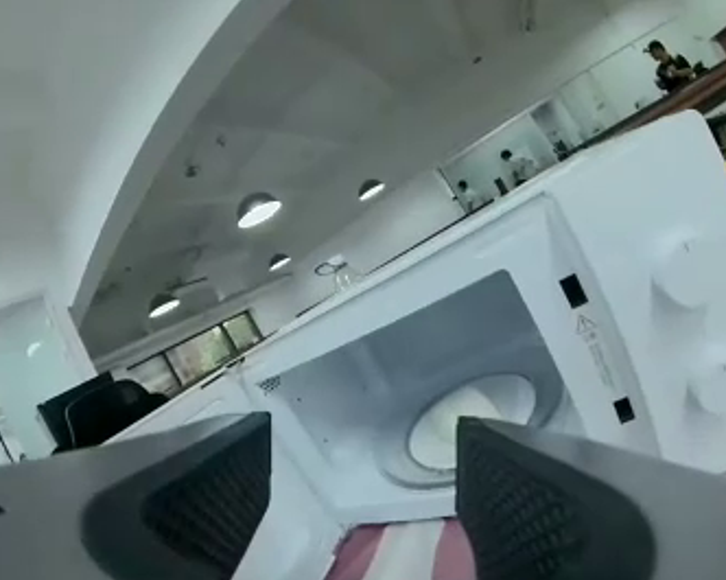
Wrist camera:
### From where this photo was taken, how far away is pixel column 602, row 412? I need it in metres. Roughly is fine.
0.2 m.

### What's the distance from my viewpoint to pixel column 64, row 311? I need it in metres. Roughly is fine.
It's roughly 2.5 m from the lens.

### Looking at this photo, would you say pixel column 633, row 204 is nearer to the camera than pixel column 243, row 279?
yes

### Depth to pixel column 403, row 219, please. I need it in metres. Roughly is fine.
Close to 5.8 m.

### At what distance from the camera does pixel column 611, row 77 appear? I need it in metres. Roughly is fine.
The depth is 3.6 m.

